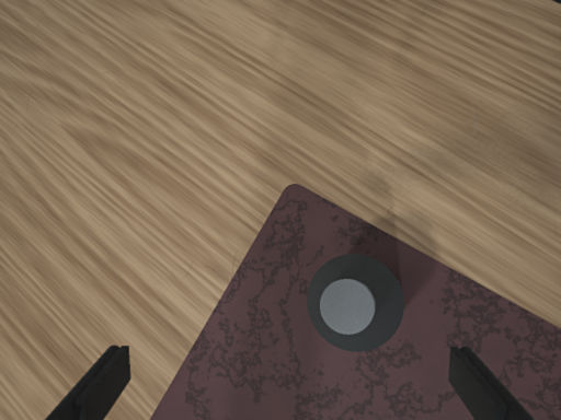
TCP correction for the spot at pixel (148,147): 149 mm left, 64 mm up.
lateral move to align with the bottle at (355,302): 37 mm right.
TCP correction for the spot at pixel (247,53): 43 mm left, 160 mm up.
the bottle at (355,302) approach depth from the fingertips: 101 mm.
